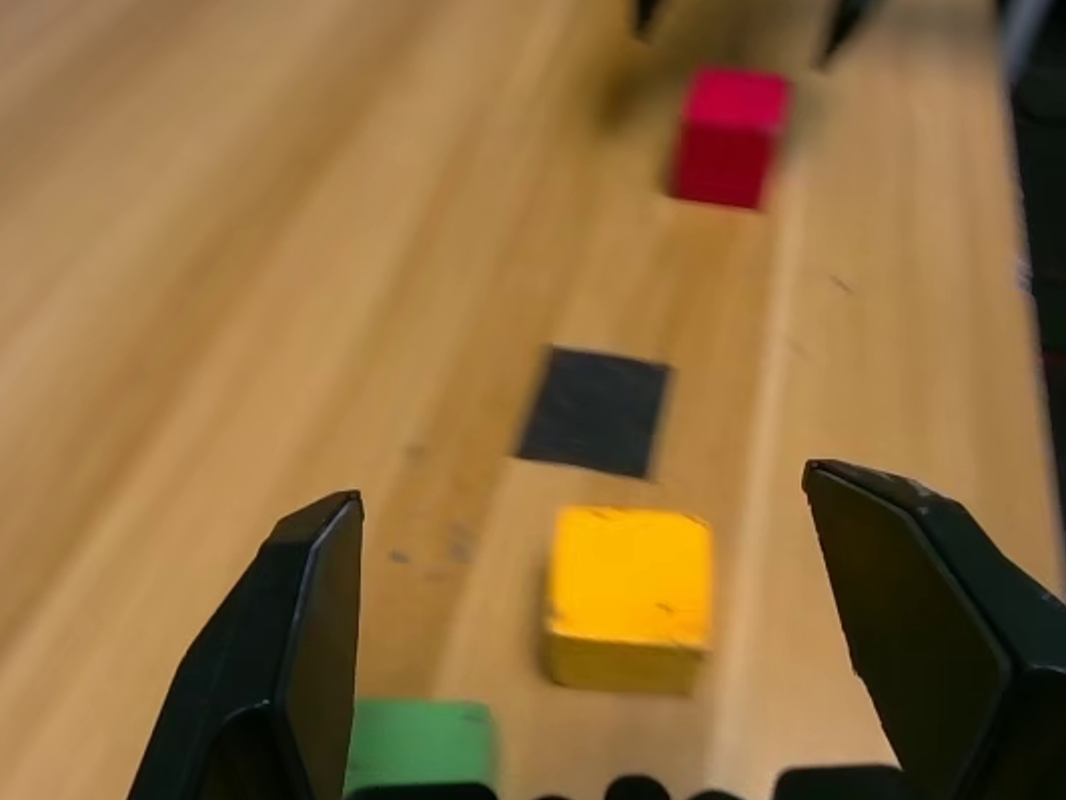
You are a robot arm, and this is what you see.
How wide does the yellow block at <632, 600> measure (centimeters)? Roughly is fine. 4 centimeters
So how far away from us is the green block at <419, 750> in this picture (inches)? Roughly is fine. 7 inches
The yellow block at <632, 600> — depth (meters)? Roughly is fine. 0.21 meters
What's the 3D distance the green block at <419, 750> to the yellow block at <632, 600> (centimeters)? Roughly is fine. 7 centimeters
